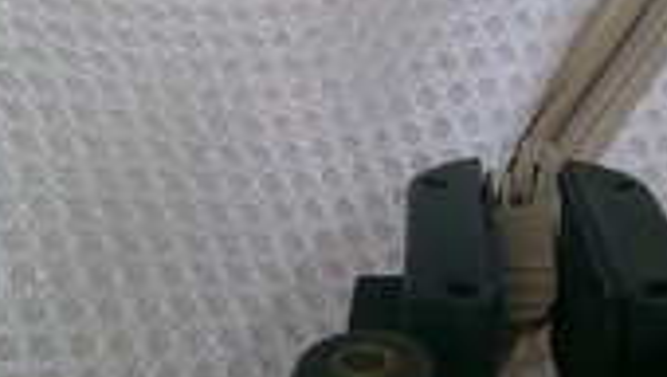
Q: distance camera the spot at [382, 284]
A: ~3.7 in
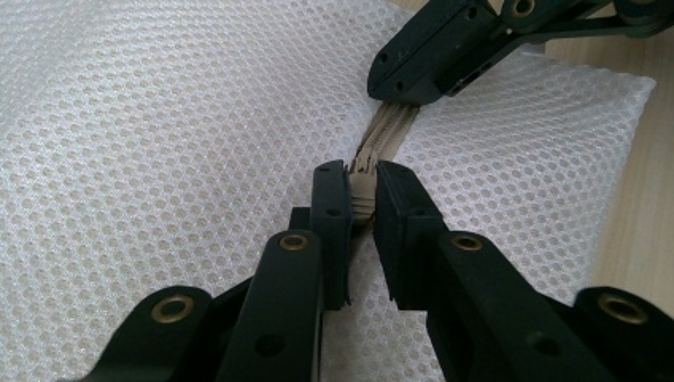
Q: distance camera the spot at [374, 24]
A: ~5.6 in
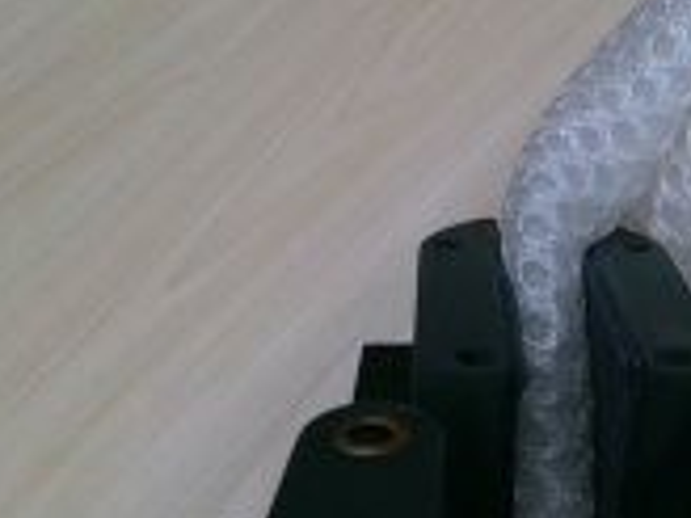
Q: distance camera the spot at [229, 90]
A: ~12.0 in
